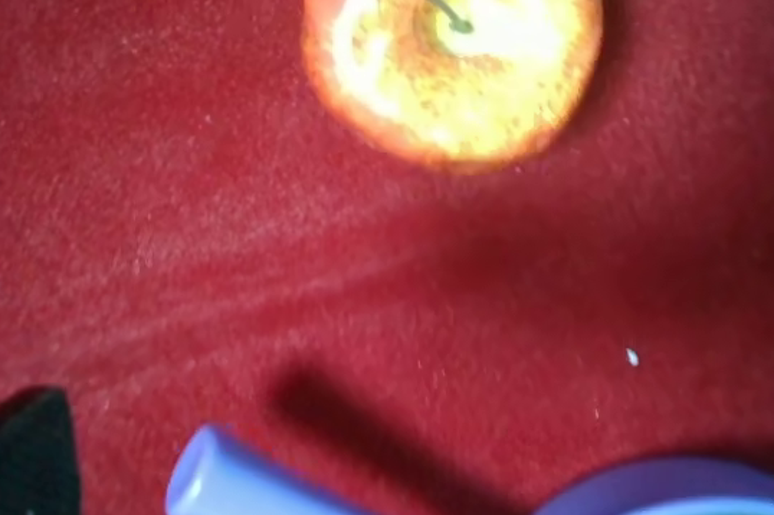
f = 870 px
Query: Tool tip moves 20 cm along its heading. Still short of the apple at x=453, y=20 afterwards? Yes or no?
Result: no
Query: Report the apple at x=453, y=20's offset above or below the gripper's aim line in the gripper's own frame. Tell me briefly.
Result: Looks like 4.2 cm up.
